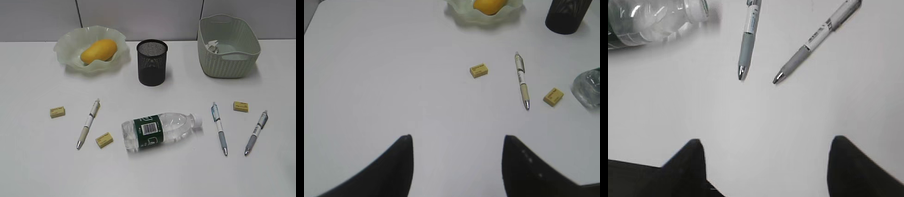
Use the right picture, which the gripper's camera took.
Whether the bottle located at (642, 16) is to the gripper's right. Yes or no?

no

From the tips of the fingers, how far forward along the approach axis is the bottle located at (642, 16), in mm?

231 mm from the fingertips.

